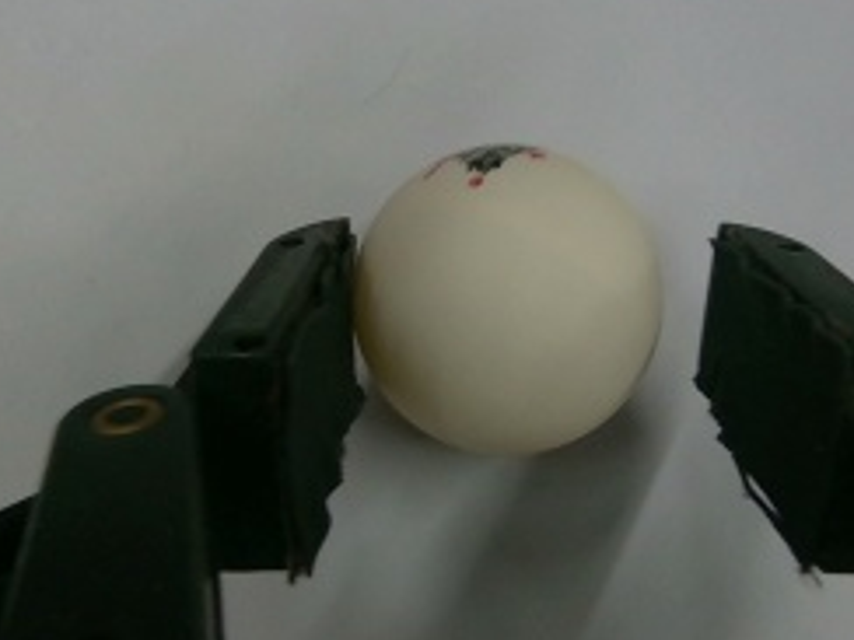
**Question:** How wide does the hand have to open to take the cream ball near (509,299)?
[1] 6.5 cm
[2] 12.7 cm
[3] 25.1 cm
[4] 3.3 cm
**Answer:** [4]

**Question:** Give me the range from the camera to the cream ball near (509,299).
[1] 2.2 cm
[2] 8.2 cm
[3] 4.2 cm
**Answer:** [2]

